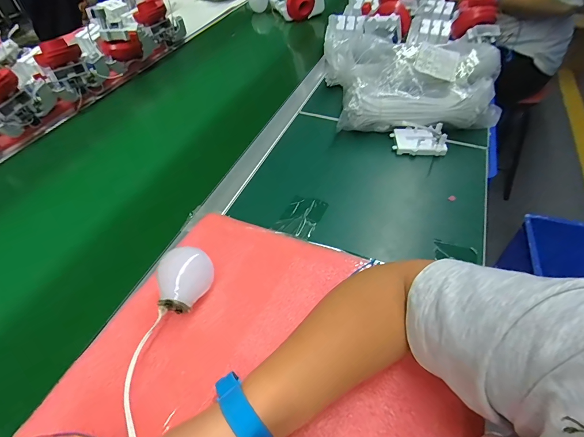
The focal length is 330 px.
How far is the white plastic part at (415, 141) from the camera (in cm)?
56.7
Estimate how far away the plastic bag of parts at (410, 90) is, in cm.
61.8
